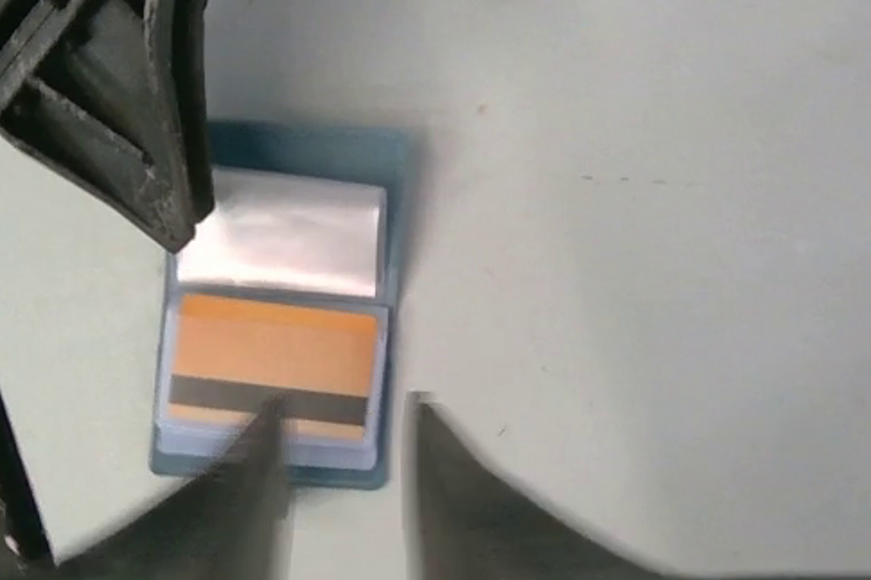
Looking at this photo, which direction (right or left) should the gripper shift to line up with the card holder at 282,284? left
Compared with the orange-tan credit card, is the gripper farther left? no
